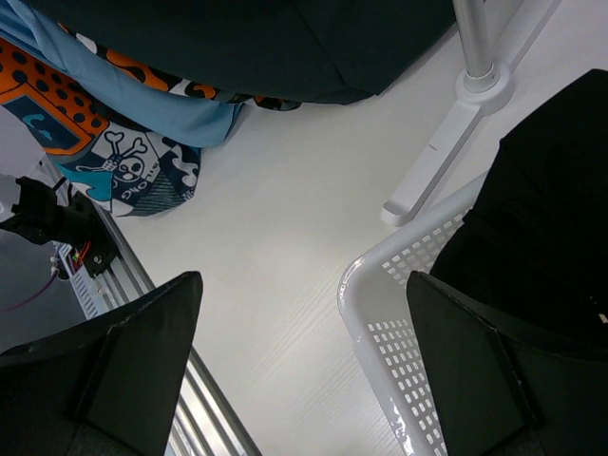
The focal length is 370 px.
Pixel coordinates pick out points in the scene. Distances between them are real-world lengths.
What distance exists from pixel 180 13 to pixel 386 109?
0.262 m

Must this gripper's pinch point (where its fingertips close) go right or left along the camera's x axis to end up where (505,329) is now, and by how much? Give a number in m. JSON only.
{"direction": "right", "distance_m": 0.048}

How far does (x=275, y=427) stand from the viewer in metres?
0.423

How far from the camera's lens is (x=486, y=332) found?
0.085 m

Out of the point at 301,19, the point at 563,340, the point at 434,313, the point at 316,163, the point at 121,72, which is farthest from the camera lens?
the point at 316,163

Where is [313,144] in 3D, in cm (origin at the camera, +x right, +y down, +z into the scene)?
(0.8, -12.0, 51.3)

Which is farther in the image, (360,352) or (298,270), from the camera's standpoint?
(298,270)

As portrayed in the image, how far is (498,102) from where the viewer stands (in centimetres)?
39.8

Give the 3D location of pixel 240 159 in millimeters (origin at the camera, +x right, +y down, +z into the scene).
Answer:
(-103, -111, 569)

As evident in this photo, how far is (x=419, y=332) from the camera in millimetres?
137

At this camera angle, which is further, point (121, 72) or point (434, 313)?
point (121, 72)

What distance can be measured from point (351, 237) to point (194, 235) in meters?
0.255

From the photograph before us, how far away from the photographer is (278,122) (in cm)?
55.5

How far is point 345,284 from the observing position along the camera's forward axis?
32.3 cm

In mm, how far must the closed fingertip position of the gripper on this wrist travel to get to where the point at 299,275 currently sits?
318

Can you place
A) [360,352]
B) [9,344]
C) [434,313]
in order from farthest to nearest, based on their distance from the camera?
[9,344] → [360,352] → [434,313]

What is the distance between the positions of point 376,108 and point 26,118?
410 millimetres

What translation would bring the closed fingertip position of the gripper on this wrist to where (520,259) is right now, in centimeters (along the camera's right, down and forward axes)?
(15.8, 0.1, 12.3)

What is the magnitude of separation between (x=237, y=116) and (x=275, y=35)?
0.244m

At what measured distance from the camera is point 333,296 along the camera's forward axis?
0.436 m

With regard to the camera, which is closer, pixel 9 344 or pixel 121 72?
pixel 121 72

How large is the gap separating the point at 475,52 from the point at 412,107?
0.357ft

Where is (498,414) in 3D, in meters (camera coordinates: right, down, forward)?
(0.042, 0.040, 0.080)

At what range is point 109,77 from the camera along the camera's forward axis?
41.4 cm

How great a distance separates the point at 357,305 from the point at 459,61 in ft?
1.091

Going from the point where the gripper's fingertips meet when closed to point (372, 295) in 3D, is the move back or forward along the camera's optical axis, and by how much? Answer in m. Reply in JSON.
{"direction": "forward", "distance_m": 0.185}

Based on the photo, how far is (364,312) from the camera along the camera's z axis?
319 mm
